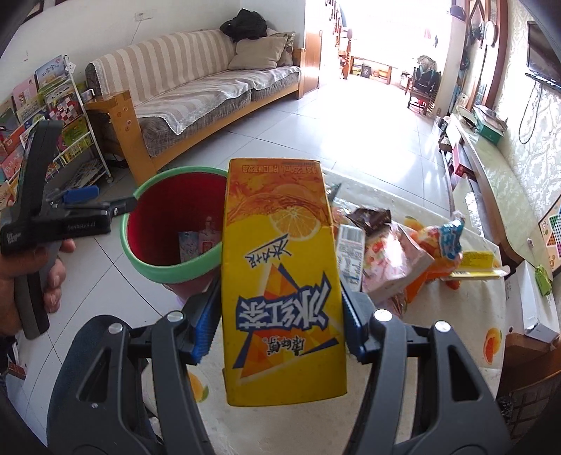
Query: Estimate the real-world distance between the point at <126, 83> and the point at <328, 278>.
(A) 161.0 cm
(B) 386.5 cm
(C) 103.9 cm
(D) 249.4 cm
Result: A
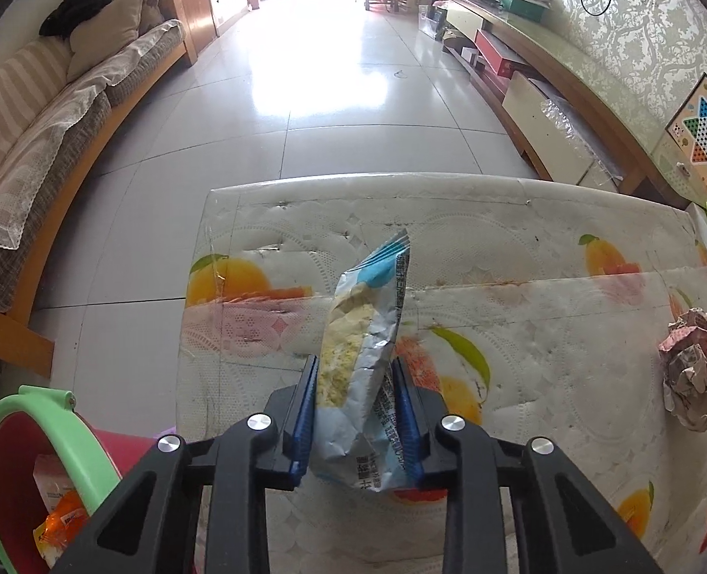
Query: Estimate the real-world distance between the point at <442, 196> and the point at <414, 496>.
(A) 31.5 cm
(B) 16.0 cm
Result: B
